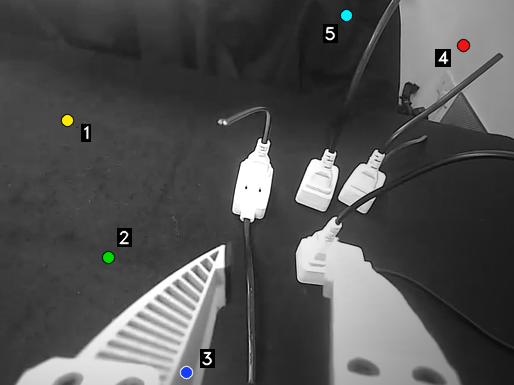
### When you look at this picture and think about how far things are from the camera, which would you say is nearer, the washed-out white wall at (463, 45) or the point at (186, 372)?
point at (186, 372)

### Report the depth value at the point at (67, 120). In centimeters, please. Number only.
34.0

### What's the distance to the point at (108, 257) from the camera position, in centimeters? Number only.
25.6

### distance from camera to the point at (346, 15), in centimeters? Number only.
41.5

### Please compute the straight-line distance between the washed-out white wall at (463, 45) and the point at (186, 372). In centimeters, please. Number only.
115.5

